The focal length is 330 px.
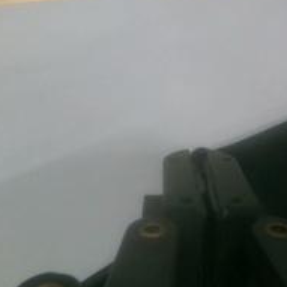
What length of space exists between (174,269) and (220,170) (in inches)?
1.70

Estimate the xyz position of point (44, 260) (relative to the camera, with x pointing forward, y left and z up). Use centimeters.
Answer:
(13.0, 3.9, -4.6)

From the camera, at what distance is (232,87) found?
0.663ft

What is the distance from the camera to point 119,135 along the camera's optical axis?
16.7 cm

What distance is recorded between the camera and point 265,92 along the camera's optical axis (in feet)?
0.679

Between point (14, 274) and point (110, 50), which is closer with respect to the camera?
point (14, 274)

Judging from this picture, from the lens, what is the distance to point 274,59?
0.227 m

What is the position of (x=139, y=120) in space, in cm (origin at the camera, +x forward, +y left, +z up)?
(17.4, 0.2, 1.2)

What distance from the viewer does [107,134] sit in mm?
166

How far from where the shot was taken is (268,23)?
24.8cm

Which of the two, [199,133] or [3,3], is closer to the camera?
[199,133]

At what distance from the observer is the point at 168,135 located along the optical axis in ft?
0.568

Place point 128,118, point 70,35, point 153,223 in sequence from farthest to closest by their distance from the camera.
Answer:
point 70,35, point 128,118, point 153,223

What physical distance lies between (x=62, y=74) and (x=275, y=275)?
154 mm

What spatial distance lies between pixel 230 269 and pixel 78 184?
0.289 ft

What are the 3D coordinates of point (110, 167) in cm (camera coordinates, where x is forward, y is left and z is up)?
(15.7, 1.5, -1.2)

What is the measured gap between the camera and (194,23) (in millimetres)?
228

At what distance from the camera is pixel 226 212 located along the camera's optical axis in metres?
0.076

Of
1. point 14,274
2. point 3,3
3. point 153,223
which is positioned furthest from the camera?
point 3,3

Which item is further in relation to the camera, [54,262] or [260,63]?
[260,63]

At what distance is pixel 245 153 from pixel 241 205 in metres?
0.095

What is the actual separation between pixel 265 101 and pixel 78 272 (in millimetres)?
148

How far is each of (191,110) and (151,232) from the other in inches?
4.87
